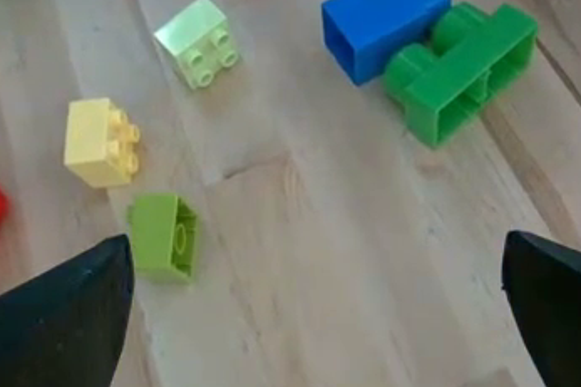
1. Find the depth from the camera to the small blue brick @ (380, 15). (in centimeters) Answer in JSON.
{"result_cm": 24.8}
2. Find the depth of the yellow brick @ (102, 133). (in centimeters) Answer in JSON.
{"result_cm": 24.5}
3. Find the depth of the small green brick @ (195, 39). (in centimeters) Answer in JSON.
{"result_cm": 25.6}
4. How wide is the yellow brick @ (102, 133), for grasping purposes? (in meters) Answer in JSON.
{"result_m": 0.030}
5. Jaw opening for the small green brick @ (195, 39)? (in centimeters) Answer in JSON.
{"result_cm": 3.3}
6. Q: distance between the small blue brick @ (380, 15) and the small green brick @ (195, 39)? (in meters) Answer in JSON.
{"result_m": 0.087}
